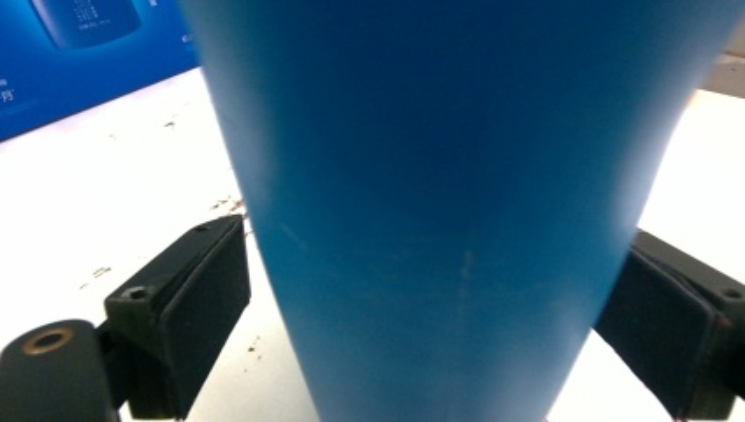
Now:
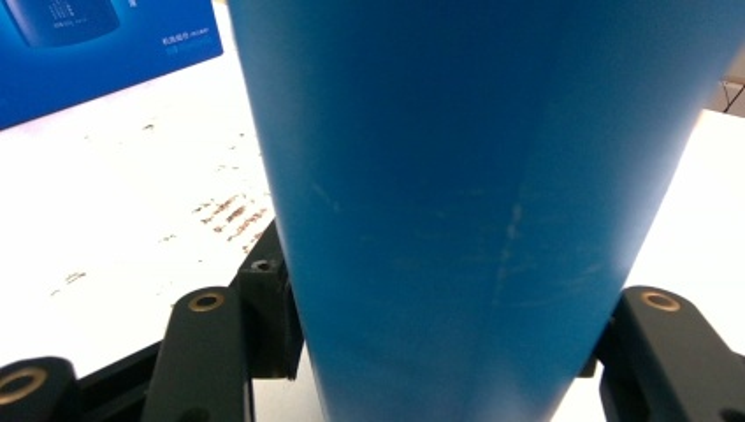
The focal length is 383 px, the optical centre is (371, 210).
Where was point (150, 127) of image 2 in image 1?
[170, 125]
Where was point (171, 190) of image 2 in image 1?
[190, 187]
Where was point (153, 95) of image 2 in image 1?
[173, 93]
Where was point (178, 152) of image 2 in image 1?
[196, 149]
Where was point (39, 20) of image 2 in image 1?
[65, 23]
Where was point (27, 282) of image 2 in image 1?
[57, 276]
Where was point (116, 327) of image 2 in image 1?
hidden
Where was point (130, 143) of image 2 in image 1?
[151, 141]
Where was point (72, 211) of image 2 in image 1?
[98, 208]
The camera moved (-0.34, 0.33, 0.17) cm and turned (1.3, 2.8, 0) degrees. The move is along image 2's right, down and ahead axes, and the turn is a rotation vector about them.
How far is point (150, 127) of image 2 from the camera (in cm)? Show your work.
Match in image 1: (170, 125)
Lens distortion: small
With the camera's turn undone = (170, 125) rotated by (-1.3, -2.8, 0) degrees = (147, 132)
Shift in y = 132 - 127 = 5 px, too small to triangulate
Depth by eye: about 29.0 cm
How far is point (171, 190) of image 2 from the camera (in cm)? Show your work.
Match in image 1: (190, 187)
Lens distortion: small
With the camera's turn undone = (190, 187) rotated by (-1.3, -2.8, 0) degrees = (167, 195)
Shift in y = 195 - 190 = 5 px, too small to triangulate
Depth by eye: about 23.2 cm
